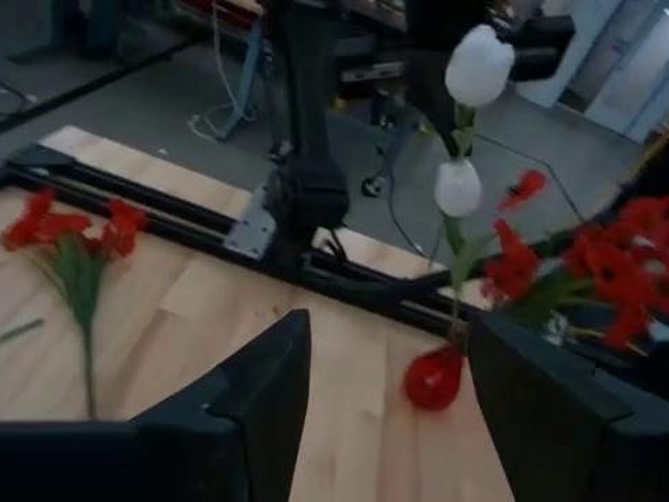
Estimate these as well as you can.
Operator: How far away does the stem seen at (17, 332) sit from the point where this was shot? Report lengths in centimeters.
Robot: Approx. 42.9 cm
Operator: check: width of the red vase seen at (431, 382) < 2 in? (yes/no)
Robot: No
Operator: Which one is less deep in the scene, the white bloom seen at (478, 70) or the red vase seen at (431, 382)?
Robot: The white bloom
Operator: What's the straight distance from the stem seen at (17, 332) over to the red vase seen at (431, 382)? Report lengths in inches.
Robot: Approx. 16.9 in
